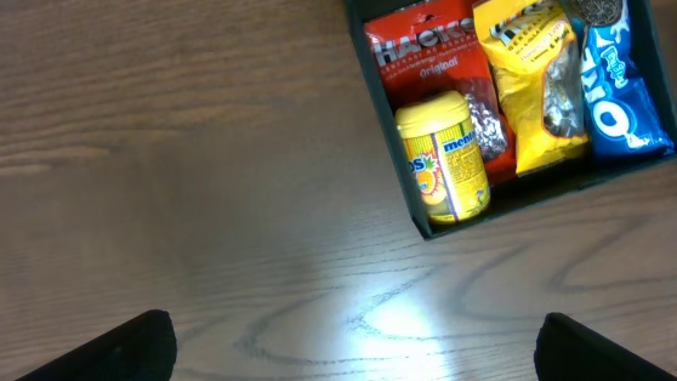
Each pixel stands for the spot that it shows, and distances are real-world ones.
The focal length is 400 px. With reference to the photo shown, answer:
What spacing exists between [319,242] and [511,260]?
182mm

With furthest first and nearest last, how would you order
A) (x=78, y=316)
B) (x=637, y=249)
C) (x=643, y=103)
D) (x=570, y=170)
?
(x=78, y=316), (x=637, y=249), (x=570, y=170), (x=643, y=103)

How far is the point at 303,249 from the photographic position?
377 mm

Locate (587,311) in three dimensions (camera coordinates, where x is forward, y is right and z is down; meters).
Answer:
(0.368, 0.241, 0.117)

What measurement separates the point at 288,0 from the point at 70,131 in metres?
0.237

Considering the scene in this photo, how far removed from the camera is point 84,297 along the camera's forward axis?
0.395 meters

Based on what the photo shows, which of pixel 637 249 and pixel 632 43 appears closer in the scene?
pixel 632 43

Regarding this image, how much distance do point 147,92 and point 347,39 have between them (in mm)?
190

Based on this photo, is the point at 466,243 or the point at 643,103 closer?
the point at 643,103

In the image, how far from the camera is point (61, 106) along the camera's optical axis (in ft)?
1.227

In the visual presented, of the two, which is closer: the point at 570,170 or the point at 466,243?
the point at 570,170

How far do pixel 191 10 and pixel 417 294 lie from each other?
335mm

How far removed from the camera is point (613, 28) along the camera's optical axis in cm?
26.9

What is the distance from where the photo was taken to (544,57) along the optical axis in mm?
303

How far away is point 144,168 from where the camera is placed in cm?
37.6

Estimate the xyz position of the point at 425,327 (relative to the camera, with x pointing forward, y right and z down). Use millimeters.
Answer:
(379, 85, 133)

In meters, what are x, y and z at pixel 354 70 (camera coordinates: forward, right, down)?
(0.355, 0.015, -0.107)

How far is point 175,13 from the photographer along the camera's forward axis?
358 millimetres

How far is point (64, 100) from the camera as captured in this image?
0.373 metres

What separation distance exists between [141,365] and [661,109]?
0.346 m

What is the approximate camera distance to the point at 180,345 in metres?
0.396

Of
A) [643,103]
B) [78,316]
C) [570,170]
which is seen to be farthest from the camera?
[78,316]

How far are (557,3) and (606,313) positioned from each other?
287 millimetres
